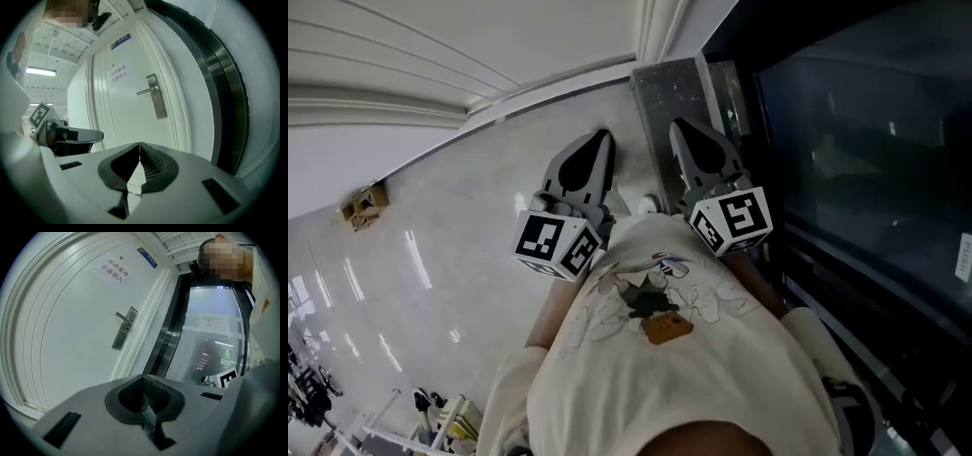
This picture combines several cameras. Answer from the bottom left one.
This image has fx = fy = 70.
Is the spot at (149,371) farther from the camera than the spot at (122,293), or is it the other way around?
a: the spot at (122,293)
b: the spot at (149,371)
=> b: the spot at (149,371)
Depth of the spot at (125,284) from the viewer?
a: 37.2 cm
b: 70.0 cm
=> a: 37.2 cm
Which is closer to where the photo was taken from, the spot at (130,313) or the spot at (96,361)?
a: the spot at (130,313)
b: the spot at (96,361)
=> b: the spot at (96,361)
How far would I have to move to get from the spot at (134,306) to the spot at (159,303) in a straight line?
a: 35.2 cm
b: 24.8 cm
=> b: 24.8 cm
